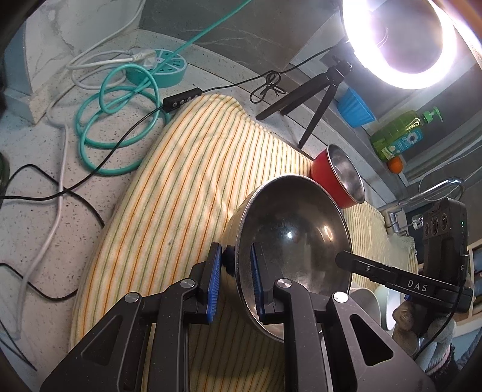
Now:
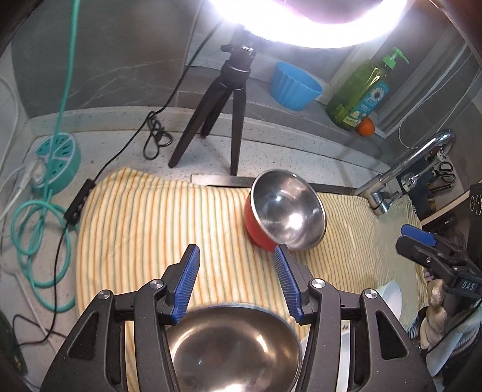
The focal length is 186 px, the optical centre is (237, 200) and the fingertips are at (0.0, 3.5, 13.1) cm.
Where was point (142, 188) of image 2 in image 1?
[241, 116]
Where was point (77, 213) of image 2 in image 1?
[178, 104]
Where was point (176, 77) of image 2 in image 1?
[286, 62]
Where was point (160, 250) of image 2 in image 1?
[249, 158]
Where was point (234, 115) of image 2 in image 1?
[323, 102]
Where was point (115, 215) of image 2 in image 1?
[218, 118]
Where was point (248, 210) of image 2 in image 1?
[321, 160]
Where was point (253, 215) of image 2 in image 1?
[327, 162]
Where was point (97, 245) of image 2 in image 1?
[196, 128]
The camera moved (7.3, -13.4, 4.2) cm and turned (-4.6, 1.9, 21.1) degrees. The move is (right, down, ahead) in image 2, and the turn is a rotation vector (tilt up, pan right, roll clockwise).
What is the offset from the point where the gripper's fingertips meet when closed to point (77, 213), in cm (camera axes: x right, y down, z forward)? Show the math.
Same point in image 1: (178, 104)
Lens distortion: too large to triangulate
Depth: about 18.2 cm
Right of the camera: about -21.7 cm
Down from the camera: about 1.8 cm
From the fingertips = (right, down, depth) - fingertips = (-21.7, 1.8, 18.2) - (0.0, 3.5, 13.1) = (-21.7, -1.7, 5.1) cm
Between the fingers? no
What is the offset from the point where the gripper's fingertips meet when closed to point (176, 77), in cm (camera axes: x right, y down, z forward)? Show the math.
Same point in image 1: (286, 62)
Lens distortion: too large to triangulate
Depth: about 23.5 cm
Right of the camera: about -9.7 cm
Down from the camera: about -19.4 cm
From the fingertips = (right, down, depth) - fingertips = (-9.7, -19.4, 23.5) - (0.0, 3.5, 13.1) = (-9.7, -22.9, 10.4) cm
Between the fingers? no
